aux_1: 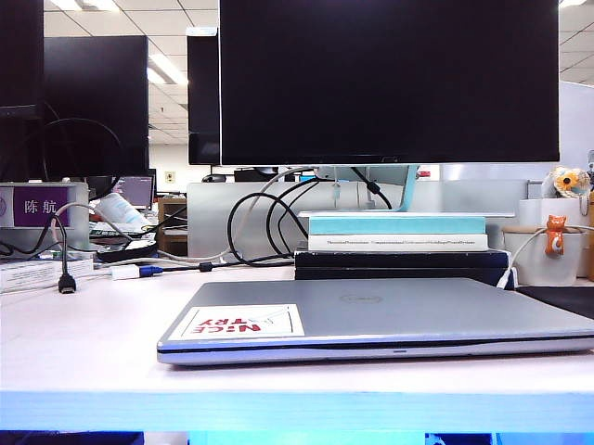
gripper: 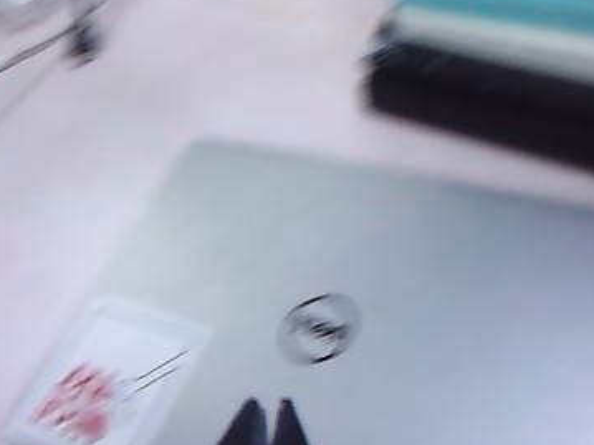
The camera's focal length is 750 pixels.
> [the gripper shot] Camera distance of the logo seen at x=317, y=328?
431 millimeters
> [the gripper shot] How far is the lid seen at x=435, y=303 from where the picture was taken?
424 millimeters
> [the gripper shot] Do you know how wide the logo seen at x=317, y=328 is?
46 millimeters
